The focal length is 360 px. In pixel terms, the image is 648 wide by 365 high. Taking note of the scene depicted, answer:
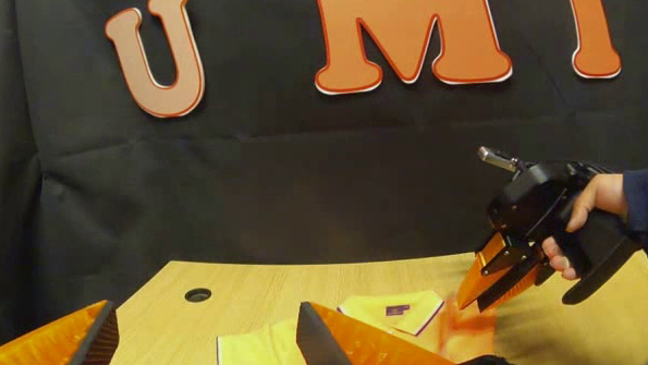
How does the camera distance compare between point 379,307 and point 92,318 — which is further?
point 379,307

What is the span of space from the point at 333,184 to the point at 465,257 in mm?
346

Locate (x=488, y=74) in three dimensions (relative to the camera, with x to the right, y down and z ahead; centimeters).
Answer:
(31.6, -20.3, 55.9)

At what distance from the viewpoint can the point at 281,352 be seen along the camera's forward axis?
1.557ft

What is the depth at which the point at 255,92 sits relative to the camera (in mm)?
616

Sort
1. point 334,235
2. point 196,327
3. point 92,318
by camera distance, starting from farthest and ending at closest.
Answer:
point 334,235, point 196,327, point 92,318

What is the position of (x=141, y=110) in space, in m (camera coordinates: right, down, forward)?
(-0.389, -0.178, 0.660)

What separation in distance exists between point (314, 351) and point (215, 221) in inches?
24.90

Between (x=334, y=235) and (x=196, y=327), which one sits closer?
(x=196, y=327)

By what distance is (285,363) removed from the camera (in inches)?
17.65

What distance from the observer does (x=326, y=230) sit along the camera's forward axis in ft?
2.324

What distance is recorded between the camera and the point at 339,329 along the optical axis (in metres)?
0.133

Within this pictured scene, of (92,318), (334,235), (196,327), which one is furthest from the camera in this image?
(334,235)

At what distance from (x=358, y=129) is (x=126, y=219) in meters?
0.564

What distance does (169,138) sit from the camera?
661mm

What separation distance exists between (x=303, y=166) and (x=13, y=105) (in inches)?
30.35

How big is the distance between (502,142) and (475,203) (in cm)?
14.6

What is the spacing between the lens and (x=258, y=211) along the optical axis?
70.5 centimetres

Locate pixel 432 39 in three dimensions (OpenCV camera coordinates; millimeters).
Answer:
(212, -269, 552)

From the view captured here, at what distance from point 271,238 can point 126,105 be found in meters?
0.465

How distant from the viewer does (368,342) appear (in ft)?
0.400

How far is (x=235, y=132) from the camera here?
2.119 feet

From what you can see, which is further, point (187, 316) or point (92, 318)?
point (187, 316)
